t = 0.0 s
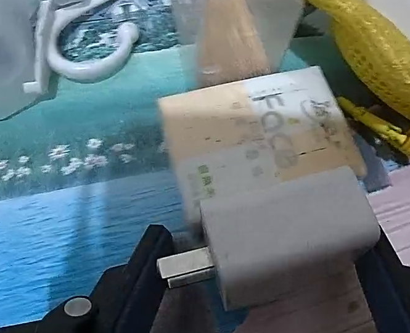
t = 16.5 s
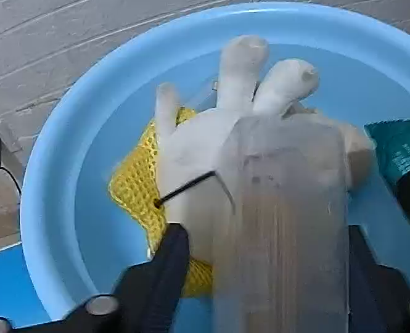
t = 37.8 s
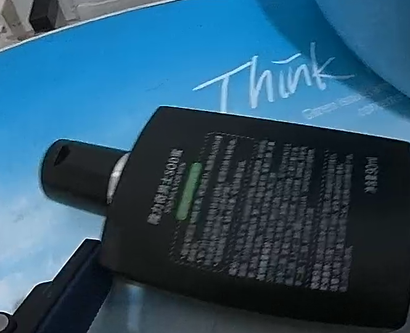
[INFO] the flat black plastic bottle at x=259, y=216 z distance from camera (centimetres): 10.1
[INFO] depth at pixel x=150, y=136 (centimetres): 11.8
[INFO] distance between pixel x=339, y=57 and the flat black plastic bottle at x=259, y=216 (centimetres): 9.6
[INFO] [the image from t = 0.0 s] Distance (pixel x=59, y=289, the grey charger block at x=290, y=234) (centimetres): 8.8
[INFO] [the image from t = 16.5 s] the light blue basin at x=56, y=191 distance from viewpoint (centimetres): 19.3
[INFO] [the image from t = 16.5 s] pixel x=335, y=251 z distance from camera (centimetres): 9.9
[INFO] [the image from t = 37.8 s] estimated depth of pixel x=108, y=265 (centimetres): 10.4
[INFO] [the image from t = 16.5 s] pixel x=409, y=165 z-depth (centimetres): 13.8
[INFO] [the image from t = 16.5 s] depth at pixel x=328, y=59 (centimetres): 24.7
